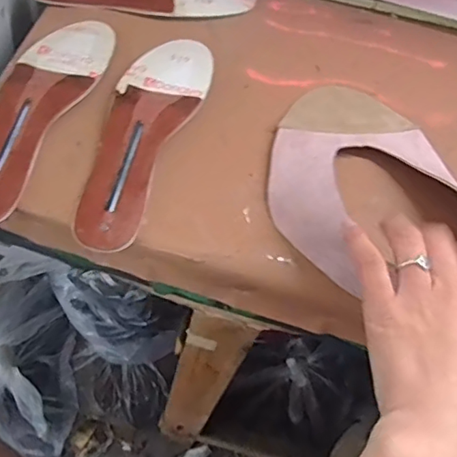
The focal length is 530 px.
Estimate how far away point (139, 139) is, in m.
0.456
